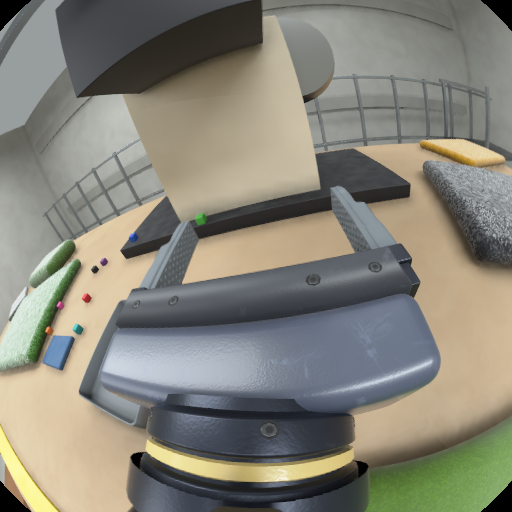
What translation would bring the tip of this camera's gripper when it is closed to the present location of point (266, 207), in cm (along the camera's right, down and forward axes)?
(1.9, -6.8, 26.1)

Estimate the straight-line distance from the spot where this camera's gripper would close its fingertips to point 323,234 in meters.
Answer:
0.232

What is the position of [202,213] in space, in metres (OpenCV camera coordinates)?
(-0.118, -0.094, 0.437)

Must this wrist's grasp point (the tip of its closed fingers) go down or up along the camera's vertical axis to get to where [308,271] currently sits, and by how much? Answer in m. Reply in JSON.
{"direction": "down", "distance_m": 0.037}

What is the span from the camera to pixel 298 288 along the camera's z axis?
6.1 centimetres

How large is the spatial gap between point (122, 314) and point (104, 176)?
3578 millimetres

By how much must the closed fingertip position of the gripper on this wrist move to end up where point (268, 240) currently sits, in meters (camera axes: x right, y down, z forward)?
(0.021, 0.003, 0.232)

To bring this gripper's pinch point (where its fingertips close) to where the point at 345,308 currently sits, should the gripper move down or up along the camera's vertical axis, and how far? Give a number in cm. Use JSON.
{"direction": "down", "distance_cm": 4.6}

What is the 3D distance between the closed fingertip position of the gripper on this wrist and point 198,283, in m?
0.092

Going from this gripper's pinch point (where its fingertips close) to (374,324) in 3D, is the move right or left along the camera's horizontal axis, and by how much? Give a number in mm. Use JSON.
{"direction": "right", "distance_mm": 27}

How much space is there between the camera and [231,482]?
2.1 centimetres

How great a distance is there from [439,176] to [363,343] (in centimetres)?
53.5

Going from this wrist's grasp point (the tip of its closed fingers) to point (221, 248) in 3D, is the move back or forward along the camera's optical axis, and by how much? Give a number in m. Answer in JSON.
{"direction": "forward", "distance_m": 0.257}

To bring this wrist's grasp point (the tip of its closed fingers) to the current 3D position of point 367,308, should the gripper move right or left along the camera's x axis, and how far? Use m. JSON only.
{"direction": "right", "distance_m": 0.027}

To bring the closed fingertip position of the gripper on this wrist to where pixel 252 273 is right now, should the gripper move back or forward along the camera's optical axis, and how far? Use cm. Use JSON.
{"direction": "back", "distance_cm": 8.2}

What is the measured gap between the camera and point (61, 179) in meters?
2.381

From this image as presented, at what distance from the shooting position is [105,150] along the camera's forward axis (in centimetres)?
218.9

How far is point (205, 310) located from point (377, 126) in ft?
9.739

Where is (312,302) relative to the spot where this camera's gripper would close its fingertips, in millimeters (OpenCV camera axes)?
(13, 45, -97)

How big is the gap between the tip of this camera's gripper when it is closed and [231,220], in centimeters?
28.6
